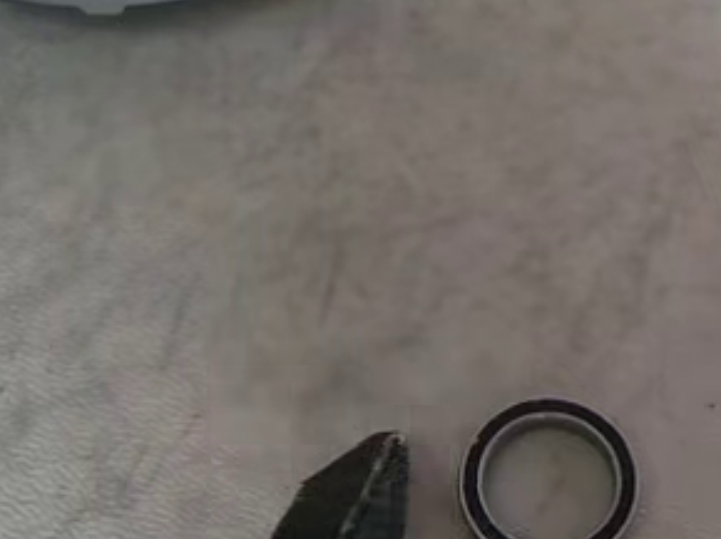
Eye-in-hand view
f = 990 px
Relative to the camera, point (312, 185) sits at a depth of 133mm.
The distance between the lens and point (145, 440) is 119mm.
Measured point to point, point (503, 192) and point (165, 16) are 58mm apart.
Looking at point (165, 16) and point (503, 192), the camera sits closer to point (503, 192).
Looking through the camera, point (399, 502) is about 107mm away.
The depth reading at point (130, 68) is 147mm.
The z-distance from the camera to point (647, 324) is 118mm.
